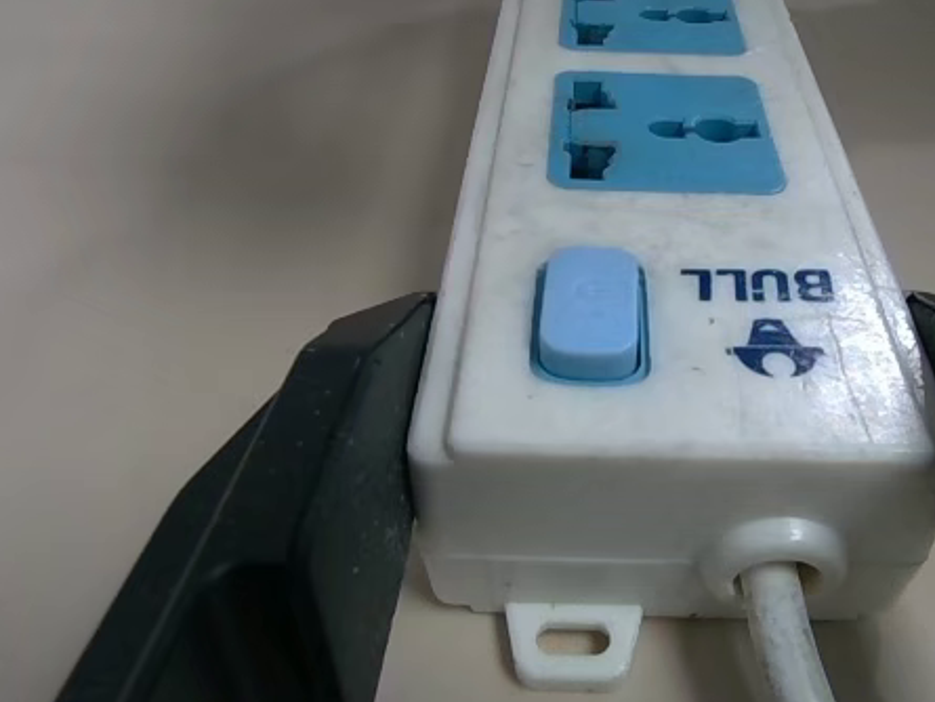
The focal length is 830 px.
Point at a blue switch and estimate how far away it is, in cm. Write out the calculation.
Position in the image: (593, 314)
Edge pixels: (534, 315), (648, 315)
Size in pixels = 648 − 534 = 114 px
True size ≈ 1.3 cm
Distance = focal length × true size / size in pixels = 830 × 1.3 / 114 = 9.5 cm
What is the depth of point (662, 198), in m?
0.112
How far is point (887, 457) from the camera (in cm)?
8.2
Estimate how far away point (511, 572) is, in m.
0.095
